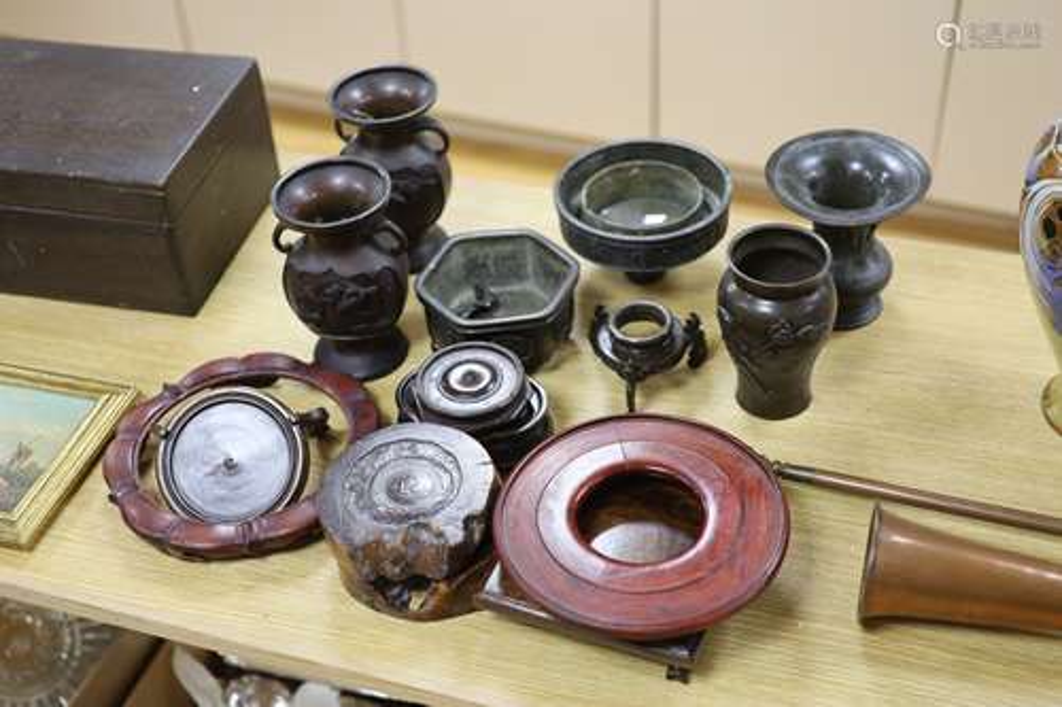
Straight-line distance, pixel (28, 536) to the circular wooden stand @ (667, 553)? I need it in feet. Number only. 1.6
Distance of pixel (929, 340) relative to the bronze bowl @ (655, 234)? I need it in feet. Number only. 0.8
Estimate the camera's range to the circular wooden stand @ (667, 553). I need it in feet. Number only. 5.1
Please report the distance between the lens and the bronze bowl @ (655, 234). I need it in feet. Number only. 5.6
